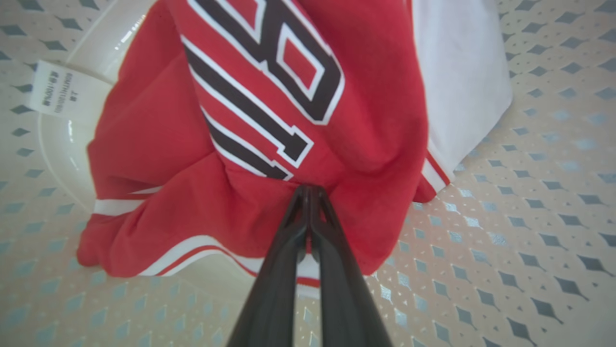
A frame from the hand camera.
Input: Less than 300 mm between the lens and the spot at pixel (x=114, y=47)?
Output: Yes
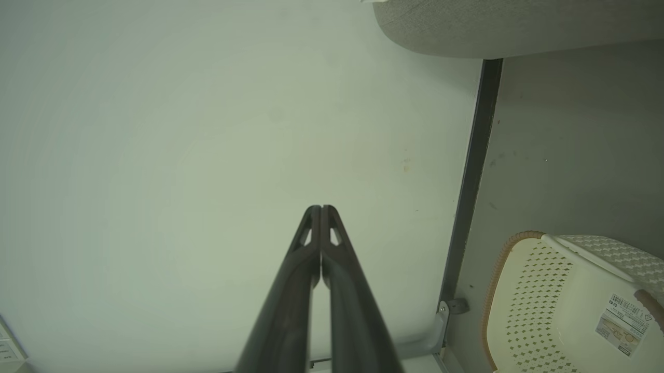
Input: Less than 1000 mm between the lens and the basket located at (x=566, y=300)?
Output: Yes
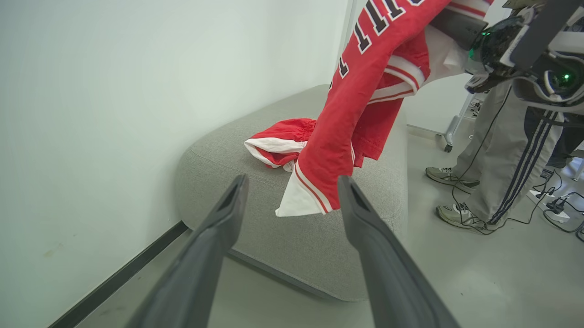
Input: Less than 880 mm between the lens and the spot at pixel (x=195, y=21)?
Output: Yes
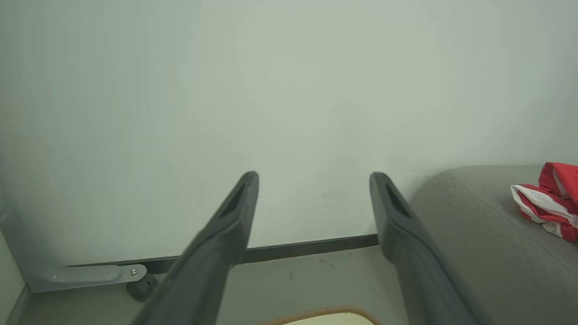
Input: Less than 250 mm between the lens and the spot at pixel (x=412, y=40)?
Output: No
